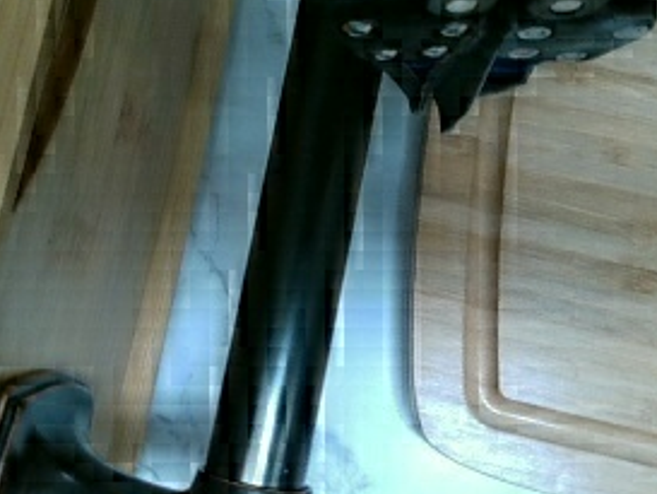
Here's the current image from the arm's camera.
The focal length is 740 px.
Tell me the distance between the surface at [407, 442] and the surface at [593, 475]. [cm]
About 5.5 centimetres, straight-line.
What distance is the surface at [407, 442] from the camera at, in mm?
I'd estimate 238 millimetres.
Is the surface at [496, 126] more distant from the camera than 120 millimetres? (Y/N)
Y.
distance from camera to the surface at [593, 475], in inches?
Maybe 9.0 inches.
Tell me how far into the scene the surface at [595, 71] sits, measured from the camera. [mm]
Depth: 245 millimetres.
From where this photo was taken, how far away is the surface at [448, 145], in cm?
About 24.2 centimetres from the camera.
